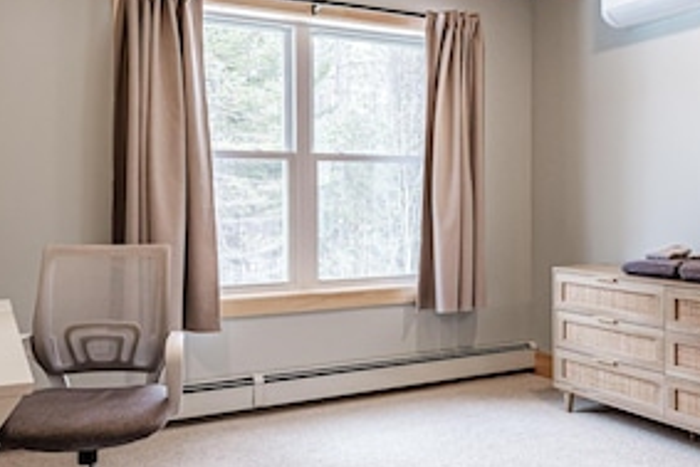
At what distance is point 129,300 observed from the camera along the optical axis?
8.54 feet

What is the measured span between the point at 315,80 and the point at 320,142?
0.33 meters

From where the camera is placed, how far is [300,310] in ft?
12.8

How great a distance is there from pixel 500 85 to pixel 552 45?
38 centimetres

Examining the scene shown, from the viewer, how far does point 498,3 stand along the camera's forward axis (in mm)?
4530

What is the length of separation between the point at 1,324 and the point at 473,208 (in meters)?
2.77

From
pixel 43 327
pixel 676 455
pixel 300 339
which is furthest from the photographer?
pixel 300 339

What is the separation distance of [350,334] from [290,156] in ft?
3.33

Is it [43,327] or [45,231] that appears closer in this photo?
[43,327]

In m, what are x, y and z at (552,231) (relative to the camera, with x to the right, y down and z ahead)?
(1.22, -0.01, 4.51)

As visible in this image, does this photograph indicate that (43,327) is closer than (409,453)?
Yes

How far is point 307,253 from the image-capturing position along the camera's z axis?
4025 millimetres

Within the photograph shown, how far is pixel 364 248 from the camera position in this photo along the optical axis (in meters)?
4.22

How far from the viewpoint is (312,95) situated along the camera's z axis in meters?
4.01

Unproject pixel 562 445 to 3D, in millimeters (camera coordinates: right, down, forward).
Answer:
(933, 934, 3294)

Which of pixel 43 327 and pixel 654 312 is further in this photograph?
pixel 654 312

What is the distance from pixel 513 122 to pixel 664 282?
1624 mm

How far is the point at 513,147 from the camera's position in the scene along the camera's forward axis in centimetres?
460

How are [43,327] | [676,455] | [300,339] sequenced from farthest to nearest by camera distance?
[300,339] → [676,455] → [43,327]

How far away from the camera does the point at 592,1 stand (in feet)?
13.8

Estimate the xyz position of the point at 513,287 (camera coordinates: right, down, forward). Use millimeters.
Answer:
(1005, 335, 4618)

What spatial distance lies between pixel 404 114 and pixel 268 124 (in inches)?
33.4

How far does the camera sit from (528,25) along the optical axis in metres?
4.64
